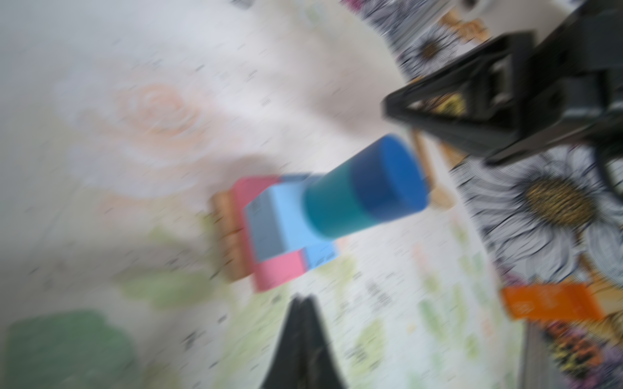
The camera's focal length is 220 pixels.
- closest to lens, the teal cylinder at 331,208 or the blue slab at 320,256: teal cylinder
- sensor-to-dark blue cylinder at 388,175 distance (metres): 0.073
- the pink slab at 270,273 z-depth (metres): 0.115
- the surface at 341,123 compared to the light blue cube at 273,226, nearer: light blue cube at 273,226
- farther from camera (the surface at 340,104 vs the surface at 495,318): surface at 495,318
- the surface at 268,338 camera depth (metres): 0.132
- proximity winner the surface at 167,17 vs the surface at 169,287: surface at 169,287
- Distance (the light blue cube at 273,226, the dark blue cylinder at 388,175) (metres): 0.053
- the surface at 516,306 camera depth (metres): 0.389
